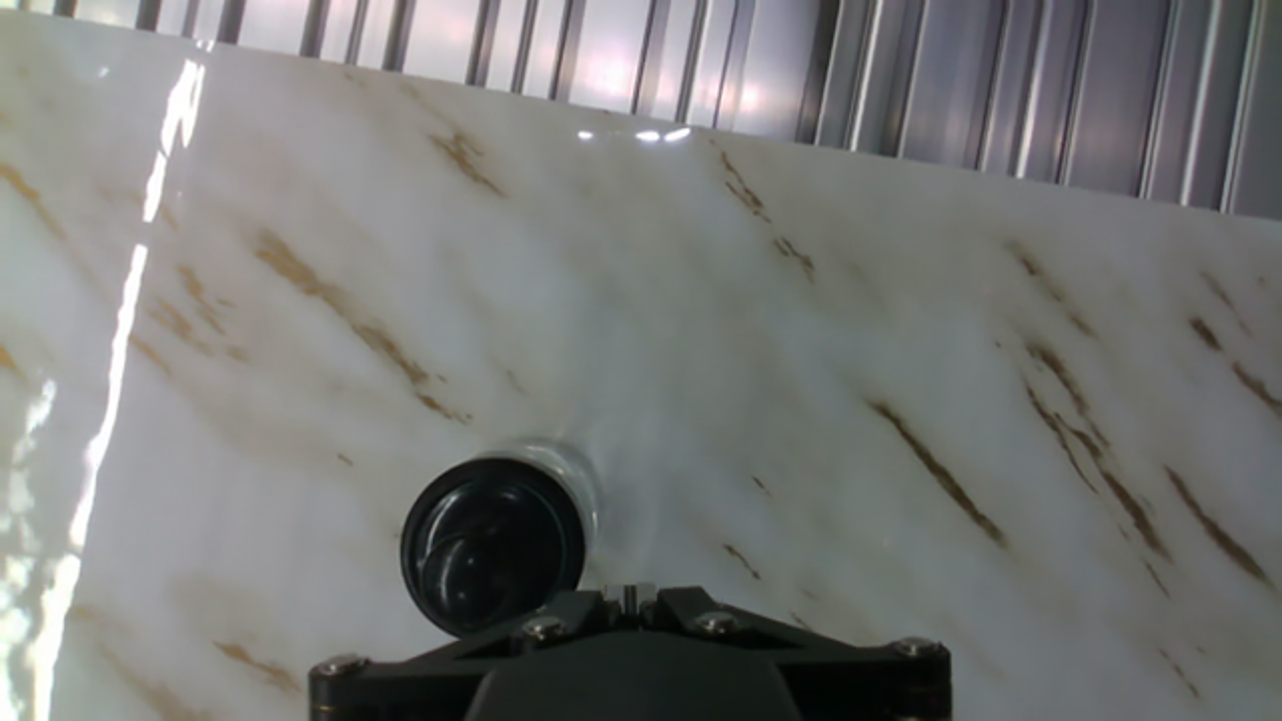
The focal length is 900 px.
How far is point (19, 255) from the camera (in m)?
0.43
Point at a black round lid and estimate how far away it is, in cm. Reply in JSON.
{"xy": [491, 539], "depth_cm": 28.7}
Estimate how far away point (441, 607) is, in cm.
28.1
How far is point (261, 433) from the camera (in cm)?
43.0
